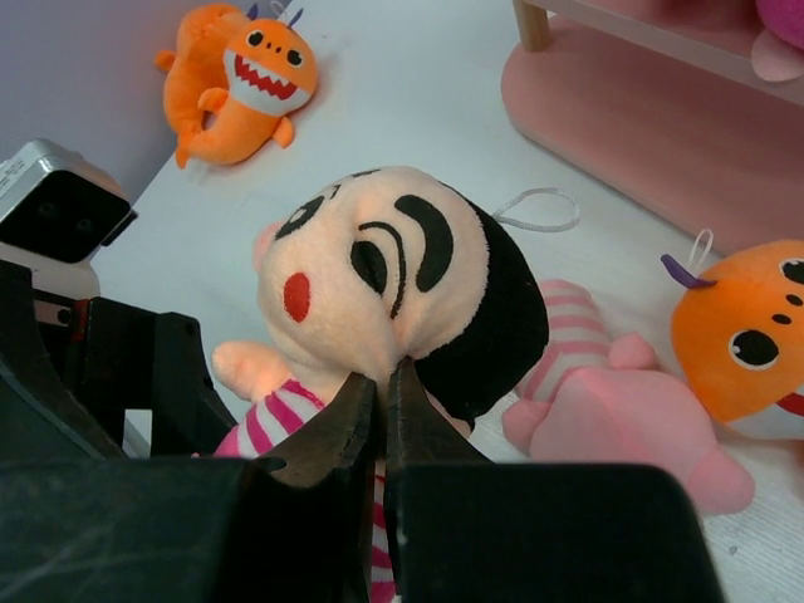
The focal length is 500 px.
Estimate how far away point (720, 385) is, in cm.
29.5
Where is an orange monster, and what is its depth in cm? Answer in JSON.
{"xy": [738, 317], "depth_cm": 28.1}
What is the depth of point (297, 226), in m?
0.145
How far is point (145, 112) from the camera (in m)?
0.736
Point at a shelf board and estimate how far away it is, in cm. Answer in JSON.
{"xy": [710, 34], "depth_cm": 24.6}
